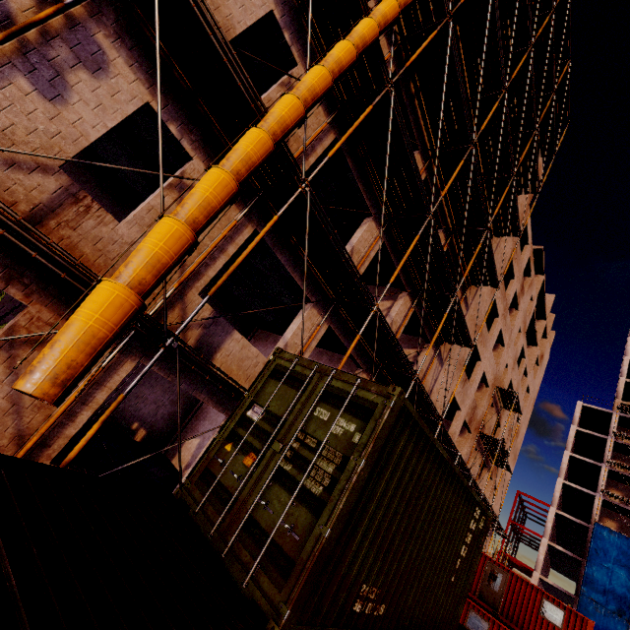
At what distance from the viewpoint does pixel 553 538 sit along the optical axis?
48.1m

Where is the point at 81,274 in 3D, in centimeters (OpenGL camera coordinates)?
(-303, 53, -409)

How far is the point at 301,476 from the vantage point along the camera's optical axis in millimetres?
3699

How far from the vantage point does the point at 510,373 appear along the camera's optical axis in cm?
2905

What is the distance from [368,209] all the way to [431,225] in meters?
2.18

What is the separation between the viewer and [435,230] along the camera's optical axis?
10.8 m

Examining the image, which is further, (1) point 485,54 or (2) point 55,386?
(1) point 485,54

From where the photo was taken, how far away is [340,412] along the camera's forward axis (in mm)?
3924

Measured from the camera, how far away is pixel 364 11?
6957mm

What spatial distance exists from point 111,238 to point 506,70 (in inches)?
789

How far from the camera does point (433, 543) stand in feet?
16.8

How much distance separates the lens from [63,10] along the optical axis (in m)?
4.68

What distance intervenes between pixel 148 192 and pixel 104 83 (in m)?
6.04

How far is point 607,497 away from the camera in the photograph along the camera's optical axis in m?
42.5

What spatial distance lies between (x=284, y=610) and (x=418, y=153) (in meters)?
14.0

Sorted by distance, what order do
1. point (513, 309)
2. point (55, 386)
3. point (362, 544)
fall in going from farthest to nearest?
1. point (513, 309)
2. point (362, 544)
3. point (55, 386)

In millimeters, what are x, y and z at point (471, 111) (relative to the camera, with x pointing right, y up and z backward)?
(7256, 9453, -14648)

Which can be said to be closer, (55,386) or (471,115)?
(55,386)

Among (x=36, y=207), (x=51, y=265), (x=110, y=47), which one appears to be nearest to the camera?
(x=51, y=265)

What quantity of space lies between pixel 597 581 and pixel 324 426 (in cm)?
5186

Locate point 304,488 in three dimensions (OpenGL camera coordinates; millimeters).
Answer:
(-118, -1989, -3605)

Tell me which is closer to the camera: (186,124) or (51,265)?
(51,265)

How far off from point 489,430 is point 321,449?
94.2 feet
